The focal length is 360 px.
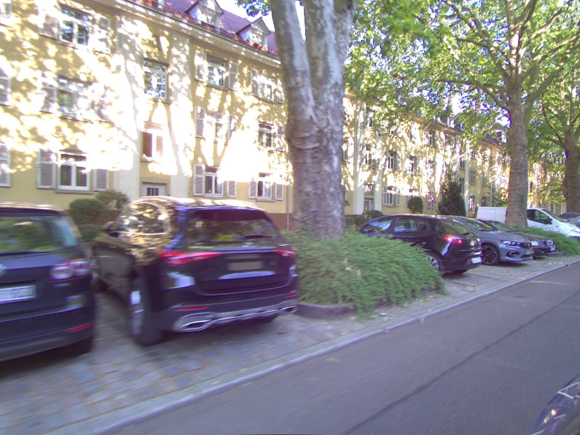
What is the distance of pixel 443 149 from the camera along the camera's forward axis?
36793 mm

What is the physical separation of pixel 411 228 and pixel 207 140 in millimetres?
12831

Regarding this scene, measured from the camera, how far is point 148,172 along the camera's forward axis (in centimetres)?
1675

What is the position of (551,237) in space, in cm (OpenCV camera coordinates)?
(916, 66, 1288)

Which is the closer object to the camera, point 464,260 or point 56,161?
point 464,260

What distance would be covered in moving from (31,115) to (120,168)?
371 cm

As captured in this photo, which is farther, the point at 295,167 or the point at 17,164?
the point at 17,164

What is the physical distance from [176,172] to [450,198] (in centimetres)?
2492

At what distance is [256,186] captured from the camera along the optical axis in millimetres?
21058

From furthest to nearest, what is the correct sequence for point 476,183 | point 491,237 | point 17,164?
point 476,183
point 17,164
point 491,237

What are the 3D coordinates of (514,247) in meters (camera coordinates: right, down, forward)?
(6.66, 0.86, 10.88)

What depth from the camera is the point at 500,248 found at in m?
11.1

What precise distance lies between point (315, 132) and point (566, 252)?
12804mm

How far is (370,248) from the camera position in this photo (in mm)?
6491

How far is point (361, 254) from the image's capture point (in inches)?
244

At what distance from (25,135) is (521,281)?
17083 mm

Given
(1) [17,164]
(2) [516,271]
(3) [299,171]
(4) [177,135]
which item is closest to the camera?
(3) [299,171]

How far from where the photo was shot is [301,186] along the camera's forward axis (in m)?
7.08

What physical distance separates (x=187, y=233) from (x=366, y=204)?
84.4 feet

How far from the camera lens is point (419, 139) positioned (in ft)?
111

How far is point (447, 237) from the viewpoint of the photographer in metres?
8.23

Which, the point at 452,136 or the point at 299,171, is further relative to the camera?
the point at 452,136

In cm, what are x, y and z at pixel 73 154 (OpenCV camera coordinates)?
(-926, -259, 1511)
